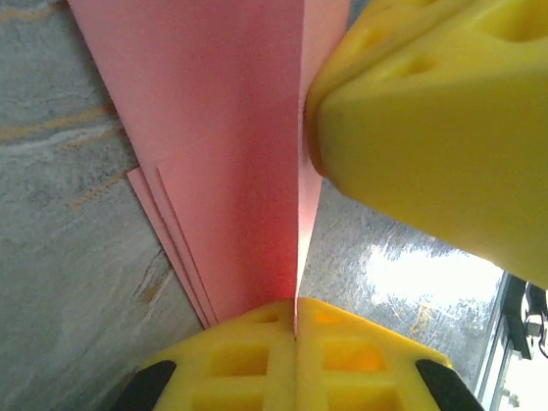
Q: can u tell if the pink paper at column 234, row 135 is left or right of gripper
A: Easy: left.
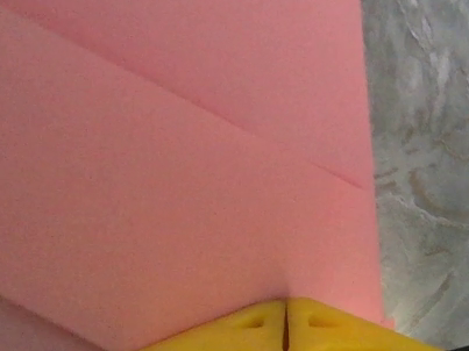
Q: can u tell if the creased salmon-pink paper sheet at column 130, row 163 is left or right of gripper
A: Easy: left.
